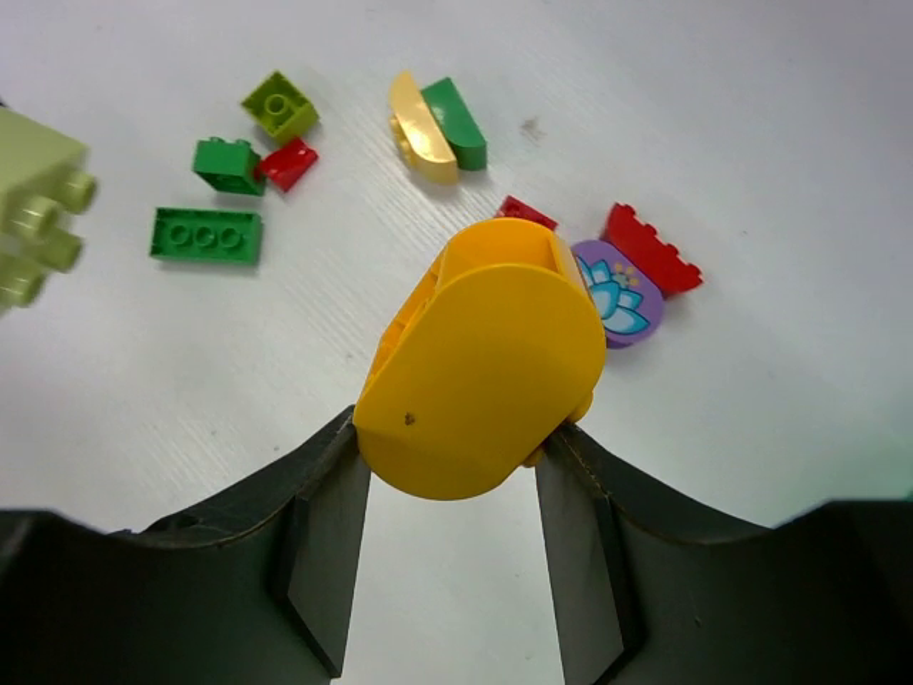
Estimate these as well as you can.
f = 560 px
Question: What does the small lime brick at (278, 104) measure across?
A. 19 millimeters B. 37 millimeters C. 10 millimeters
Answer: B

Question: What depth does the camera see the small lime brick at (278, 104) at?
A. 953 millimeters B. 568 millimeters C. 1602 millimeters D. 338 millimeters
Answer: D

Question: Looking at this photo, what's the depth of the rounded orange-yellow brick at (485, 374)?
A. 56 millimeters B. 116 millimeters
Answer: B

